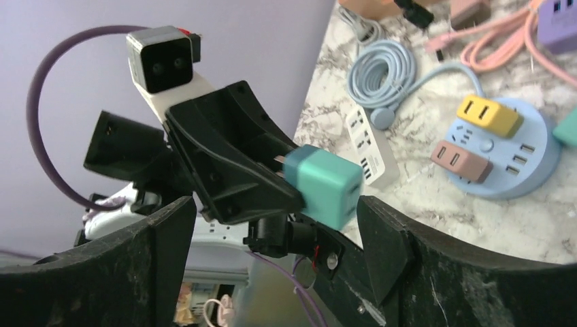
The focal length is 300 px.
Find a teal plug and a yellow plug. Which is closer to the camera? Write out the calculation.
Teal plug: pixel (321, 174), depth ≈ 17.5 cm
Yellow plug: pixel (482, 112), depth ≈ 28.3 cm
Compare the depths: 17.5 < 28.3
Closer to the camera: teal plug
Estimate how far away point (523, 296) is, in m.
0.05
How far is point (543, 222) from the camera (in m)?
0.28
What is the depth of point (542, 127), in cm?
27.5
